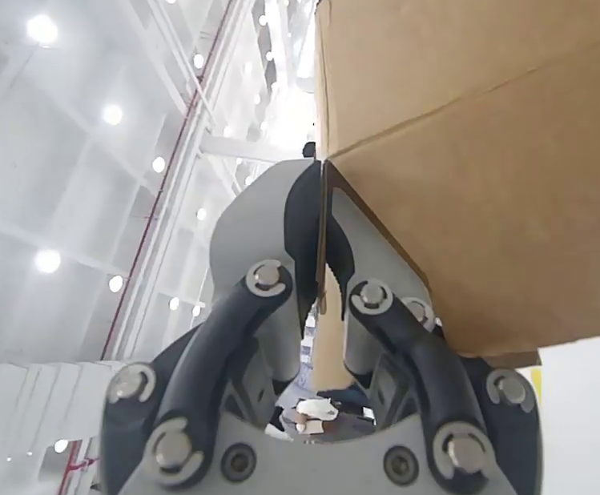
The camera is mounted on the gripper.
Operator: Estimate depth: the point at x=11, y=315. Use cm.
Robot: 655.3 cm
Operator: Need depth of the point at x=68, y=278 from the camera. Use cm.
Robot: 747.6 cm
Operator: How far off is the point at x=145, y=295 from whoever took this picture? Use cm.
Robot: 893.8 cm
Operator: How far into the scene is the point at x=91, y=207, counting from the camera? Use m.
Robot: 7.535 m
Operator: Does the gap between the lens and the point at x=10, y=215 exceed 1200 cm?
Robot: Nope
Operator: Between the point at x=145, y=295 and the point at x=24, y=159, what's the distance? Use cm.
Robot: 386.2 cm
